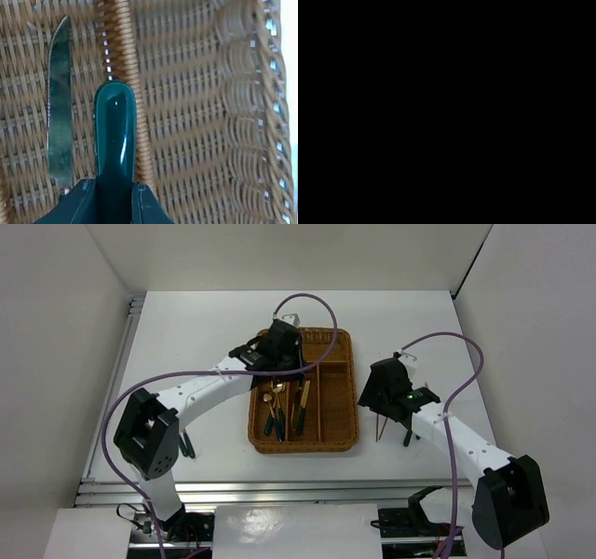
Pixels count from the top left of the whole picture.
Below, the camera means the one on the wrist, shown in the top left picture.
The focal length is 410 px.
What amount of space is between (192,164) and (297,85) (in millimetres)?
123

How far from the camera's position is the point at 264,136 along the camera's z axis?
27.9cm

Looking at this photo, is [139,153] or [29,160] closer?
[139,153]

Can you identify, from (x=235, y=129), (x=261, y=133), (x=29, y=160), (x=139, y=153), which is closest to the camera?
(x=139, y=153)

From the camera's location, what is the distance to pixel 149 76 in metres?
0.290

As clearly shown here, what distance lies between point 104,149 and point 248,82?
0.173 m

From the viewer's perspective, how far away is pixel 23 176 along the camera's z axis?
10.15 inches

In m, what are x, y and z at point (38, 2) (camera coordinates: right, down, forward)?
(-0.069, -0.068, 0.254)

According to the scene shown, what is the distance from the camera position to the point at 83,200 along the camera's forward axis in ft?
0.390

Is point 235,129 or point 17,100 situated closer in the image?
point 17,100

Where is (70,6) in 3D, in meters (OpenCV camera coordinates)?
(-0.051, -0.068, 0.264)

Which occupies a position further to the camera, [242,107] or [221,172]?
[221,172]

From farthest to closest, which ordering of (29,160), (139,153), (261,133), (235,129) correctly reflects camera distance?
(235,129)
(261,133)
(29,160)
(139,153)

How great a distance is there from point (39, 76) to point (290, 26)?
213 millimetres

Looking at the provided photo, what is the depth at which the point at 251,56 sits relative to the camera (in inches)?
10.82

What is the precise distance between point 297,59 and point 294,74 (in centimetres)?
1.3

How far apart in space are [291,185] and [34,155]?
0.176 m

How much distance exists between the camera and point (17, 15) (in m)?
0.251

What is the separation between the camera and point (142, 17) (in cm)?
28.6

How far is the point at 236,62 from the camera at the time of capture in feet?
0.945

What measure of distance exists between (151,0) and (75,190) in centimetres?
19.1

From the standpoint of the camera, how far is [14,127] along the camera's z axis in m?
0.255

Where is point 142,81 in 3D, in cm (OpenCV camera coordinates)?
(-0.5, -2.1, 28.9)
